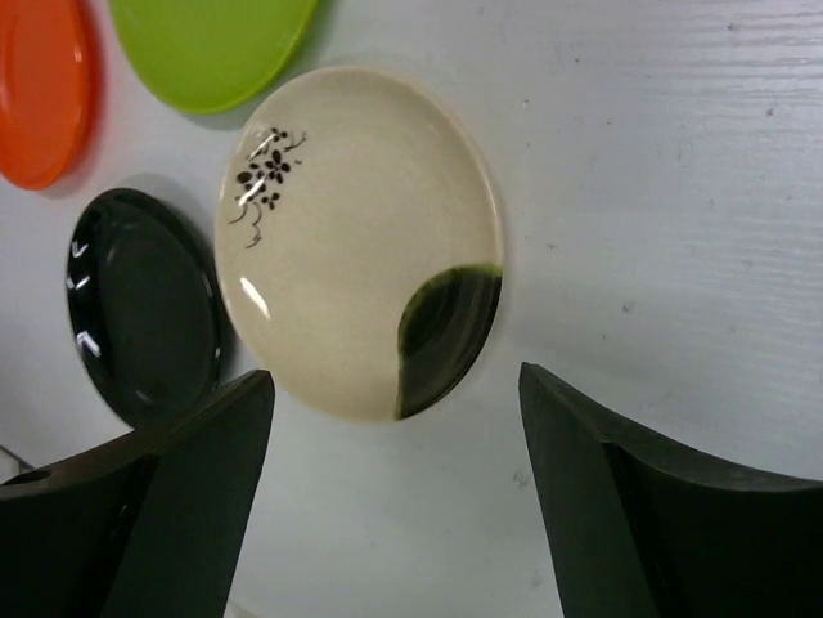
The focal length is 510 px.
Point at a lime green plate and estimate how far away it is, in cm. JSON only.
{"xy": [203, 54], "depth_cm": 25.3}
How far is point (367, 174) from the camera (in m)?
0.222
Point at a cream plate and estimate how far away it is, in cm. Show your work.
Location: (358, 234)
Endpoints: (359, 68), (359, 420)
Size in pixels = 420 − 68 = 352 px
Physical size ≈ 15.0 cm
Depth = focal length × physical size ÷ size in pixels = 510 × 15.0 ÷ 352 = 21.7 cm
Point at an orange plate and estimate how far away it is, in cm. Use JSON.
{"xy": [44, 37], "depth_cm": 31.9}
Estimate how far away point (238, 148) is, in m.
0.244
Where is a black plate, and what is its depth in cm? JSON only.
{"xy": [144, 303], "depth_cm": 30.8}
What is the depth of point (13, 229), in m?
0.391
